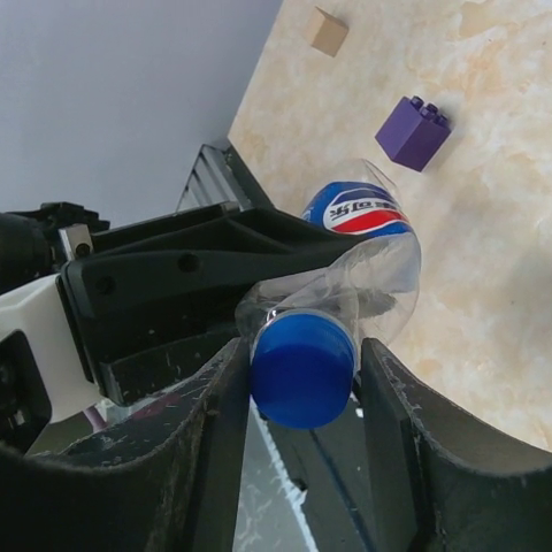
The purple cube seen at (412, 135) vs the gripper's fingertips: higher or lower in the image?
higher
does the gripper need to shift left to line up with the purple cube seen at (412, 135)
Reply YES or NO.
NO
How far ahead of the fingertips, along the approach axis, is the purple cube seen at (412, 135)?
23 centimeters
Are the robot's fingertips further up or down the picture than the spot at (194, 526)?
up
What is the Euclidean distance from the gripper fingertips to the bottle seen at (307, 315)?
1 centimeter
